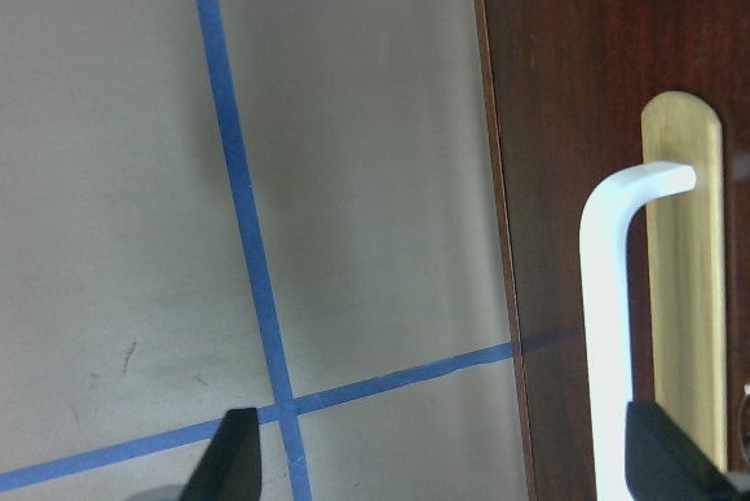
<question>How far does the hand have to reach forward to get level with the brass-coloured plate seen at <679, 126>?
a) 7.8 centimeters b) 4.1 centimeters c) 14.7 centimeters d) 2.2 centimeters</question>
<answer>d) 2.2 centimeters</answer>
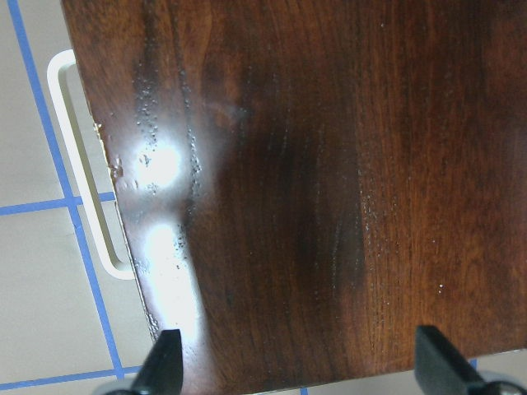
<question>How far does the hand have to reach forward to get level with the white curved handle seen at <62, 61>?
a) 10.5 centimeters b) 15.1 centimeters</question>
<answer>a) 10.5 centimeters</answer>
